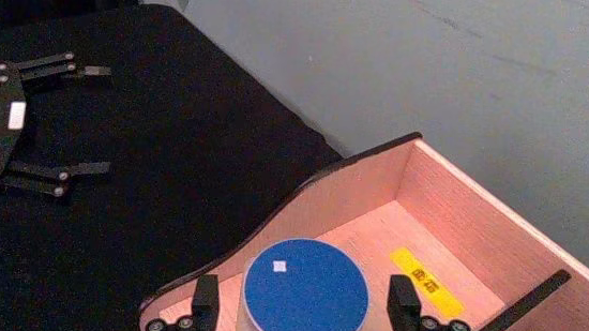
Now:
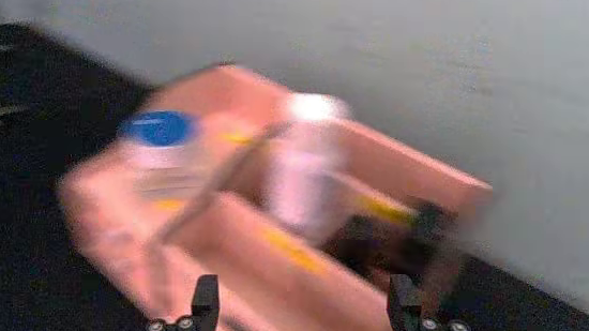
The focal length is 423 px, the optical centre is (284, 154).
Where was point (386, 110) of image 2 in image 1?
out of view
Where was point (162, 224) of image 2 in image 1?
out of view
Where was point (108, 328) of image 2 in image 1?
out of view
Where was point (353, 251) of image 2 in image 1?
out of view
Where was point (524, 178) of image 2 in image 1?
out of view
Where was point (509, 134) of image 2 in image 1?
out of view
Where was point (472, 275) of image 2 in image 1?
out of view
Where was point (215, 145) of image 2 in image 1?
[373, 271]
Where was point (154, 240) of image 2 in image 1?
out of view
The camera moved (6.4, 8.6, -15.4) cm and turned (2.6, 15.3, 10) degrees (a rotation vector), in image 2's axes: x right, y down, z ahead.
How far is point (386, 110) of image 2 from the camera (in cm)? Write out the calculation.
Same point in image 1: out of view, so can't triangulate
Estimated depth ≈ 43.2 cm
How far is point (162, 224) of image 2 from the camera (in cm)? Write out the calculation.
Same point in image 1: out of view, so can't triangulate
Estimated depth ≈ 32.1 cm
